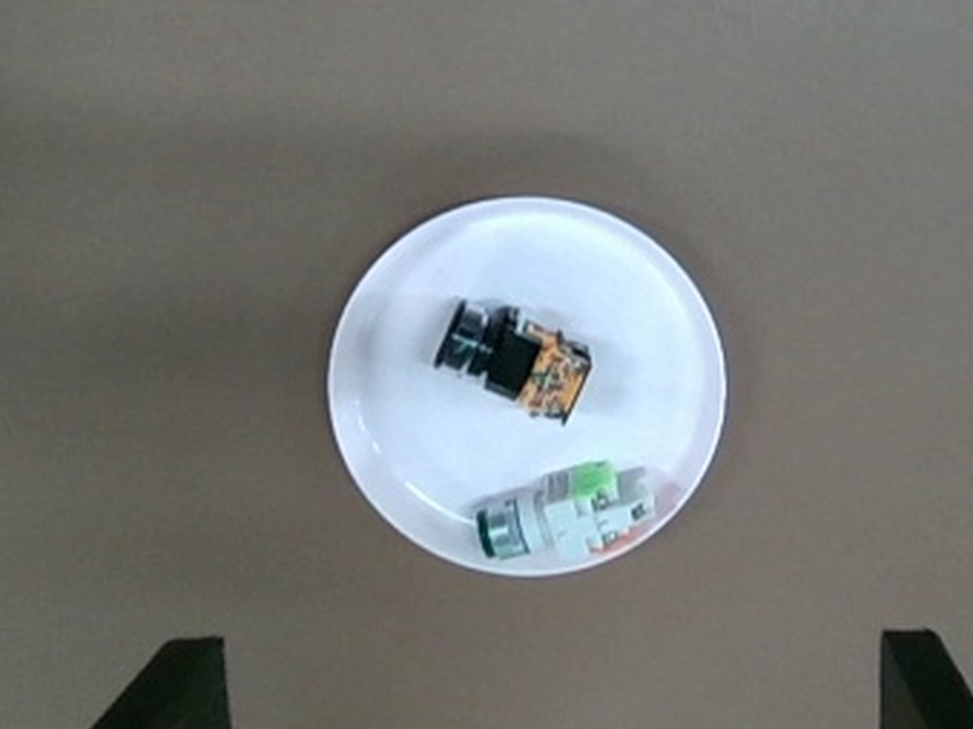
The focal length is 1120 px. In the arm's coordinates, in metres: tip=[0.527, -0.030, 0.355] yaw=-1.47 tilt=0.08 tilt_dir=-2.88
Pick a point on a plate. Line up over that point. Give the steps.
Plate: pixel (431, 446)
Spot straight below the gripper: (585, 233)
Offset right in the image ≈ -0.077 m
Offset up in the image ≈ -0.103 m
Image right, in the arm's axes = (cos(yaw), sin(yaw)) = (cos(-1.47), sin(-1.47)) = (0.101, -0.995)
Image up, in the arm's axes = (-sin(yaw), cos(yaw)) = (0.995, 0.101)
Move = offset right · image right + offset up · image up = -0.077 · (0.101, -0.995) + (-0.103) · (0.995, 0.101) = (-0.110, 0.066) m
New position = tip + move = (0.527, -0.030) + (-0.110, 0.066) = (0.417, 0.036) m
Length of the move = √((-0.110)² + 0.066²) = 0.128 m
Already lined up (within 0.02 m)? 0.128 ≥ 0.02, so no
